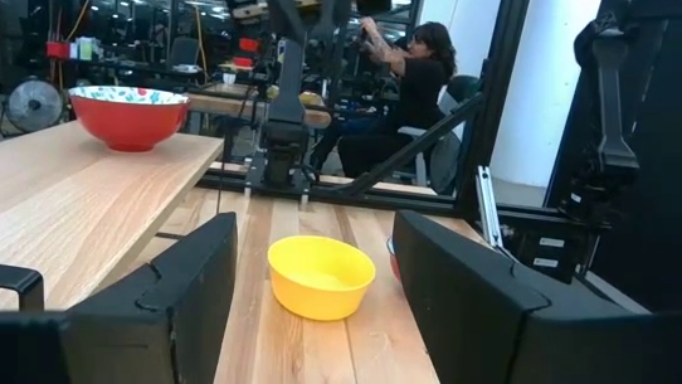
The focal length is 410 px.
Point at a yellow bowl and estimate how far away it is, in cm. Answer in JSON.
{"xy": [322, 271], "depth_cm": 50.5}
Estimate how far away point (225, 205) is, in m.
0.71
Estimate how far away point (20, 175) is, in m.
0.32
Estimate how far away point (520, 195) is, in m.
3.22
